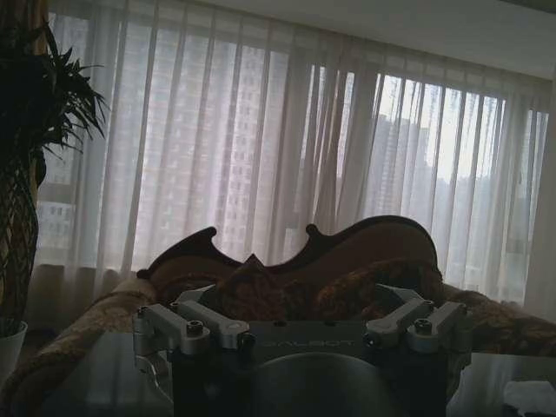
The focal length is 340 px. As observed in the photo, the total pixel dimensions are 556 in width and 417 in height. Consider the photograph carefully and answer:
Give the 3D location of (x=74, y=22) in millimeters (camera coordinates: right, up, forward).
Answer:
(-1323, 1211, 2188)

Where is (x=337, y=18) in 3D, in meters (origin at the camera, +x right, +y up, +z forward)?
(0.362, 1.188, 2.110)

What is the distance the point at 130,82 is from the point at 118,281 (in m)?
1.330

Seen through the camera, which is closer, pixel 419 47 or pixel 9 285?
pixel 9 285

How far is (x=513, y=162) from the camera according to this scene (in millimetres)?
2822

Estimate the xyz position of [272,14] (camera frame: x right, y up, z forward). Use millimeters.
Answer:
(-44, 1257, 2185)

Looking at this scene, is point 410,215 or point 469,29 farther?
point 410,215

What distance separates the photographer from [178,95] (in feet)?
7.547

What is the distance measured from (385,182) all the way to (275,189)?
0.862 metres

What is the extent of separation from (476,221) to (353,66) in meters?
1.584

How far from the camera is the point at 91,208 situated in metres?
2.232

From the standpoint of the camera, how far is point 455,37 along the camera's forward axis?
213.0 cm

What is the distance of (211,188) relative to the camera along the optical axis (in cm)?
236.3

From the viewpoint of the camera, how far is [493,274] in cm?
283.3

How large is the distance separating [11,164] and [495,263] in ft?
10.967

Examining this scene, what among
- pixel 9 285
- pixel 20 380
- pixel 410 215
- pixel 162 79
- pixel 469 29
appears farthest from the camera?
pixel 410 215

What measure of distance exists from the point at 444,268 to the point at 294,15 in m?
2.143

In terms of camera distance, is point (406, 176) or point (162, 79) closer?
point (162, 79)

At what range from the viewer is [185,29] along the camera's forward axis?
229.1cm

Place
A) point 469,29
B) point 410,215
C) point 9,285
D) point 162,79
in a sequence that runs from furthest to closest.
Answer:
1. point 410,215
2. point 162,79
3. point 469,29
4. point 9,285

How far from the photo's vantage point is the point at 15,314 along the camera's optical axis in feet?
5.055

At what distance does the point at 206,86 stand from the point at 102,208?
3.522 ft

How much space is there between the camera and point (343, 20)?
6.971 feet
